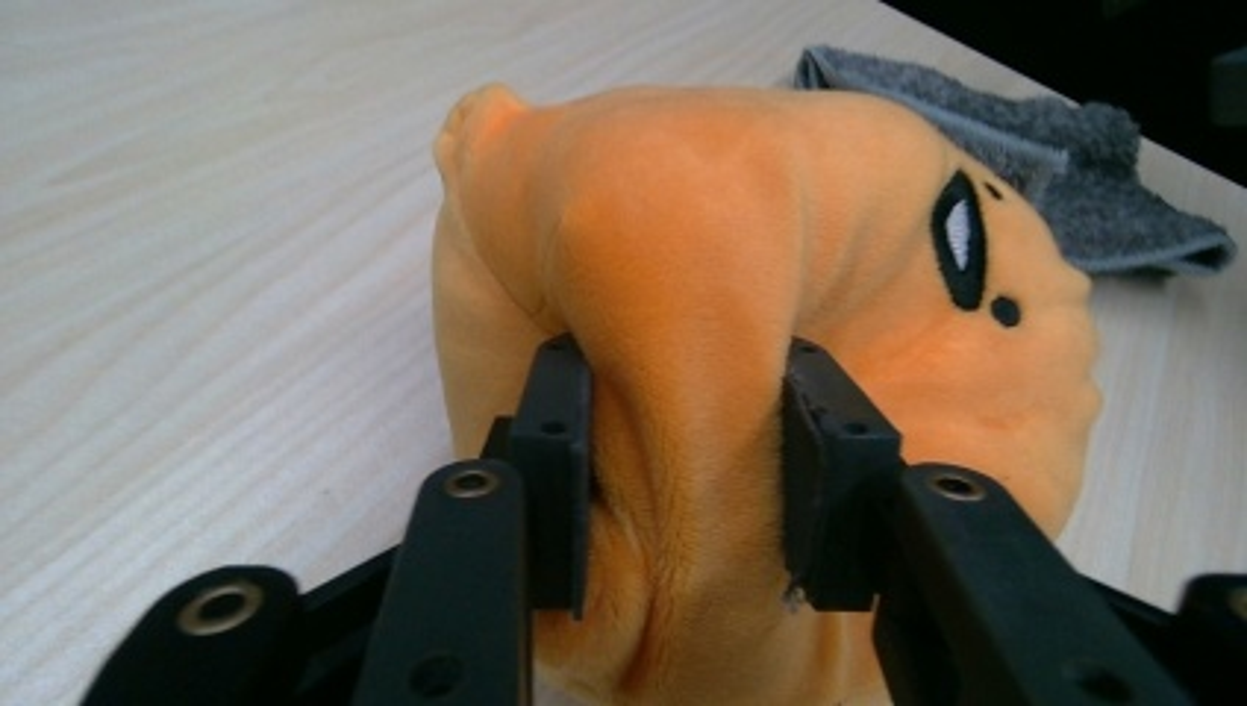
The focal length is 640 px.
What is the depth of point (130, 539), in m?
0.14
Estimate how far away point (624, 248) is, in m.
0.09
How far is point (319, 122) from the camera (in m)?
0.23
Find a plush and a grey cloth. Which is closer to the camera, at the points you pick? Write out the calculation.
Plush: pixel (689, 225), depth ≈ 8.7 cm
Grey cloth: pixel (1119, 219), depth ≈ 25.5 cm
Depths: 8.7 < 25.5
Closer: plush
